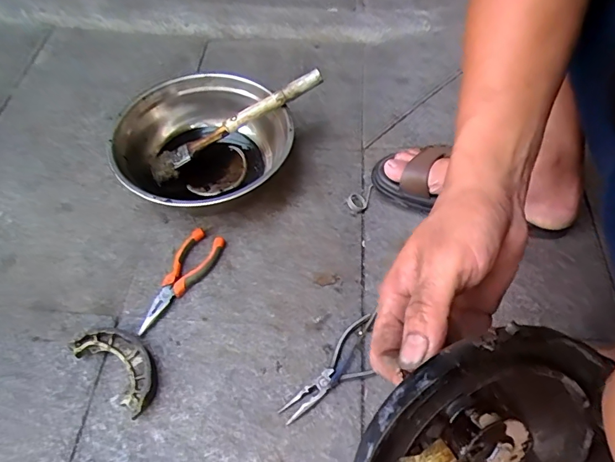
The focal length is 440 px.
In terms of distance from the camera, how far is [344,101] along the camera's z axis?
735mm

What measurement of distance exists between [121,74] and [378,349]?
717 mm

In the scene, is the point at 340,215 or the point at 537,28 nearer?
the point at 537,28

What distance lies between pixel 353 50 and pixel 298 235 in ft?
1.313

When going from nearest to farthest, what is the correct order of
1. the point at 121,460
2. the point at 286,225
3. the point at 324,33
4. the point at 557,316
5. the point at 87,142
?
the point at 121,460 → the point at 557,316 → the point at 286,225 → the point at 87,142 → the point at 324,33

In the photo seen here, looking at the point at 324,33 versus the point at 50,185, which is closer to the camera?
the point at 50,185

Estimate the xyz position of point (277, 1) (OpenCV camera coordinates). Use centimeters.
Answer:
(-6.0, -45.5, 87.2)

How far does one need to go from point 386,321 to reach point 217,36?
29.52 inches

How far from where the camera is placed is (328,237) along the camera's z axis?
60.7 centimetres

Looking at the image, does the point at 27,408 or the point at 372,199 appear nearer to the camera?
the point at 27,408

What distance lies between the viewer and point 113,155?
57.2 centimetres

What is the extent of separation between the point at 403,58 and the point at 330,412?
621mm

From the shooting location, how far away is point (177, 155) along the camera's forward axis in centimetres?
64.0

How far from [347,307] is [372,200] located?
168mm

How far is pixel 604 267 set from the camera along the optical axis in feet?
1.814

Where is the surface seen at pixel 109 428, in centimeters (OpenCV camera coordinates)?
(-21.3, 21.2, 47.3)

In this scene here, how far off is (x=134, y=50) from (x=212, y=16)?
15.8 cm

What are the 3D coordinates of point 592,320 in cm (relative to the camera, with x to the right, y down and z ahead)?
(33.6, 10.6, 52.0)

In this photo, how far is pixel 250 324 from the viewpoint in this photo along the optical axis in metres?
0.536

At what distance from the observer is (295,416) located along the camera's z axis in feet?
1.553

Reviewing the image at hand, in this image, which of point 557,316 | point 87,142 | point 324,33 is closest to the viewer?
point 557,316

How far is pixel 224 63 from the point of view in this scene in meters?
0.822

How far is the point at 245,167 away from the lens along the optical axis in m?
0.658
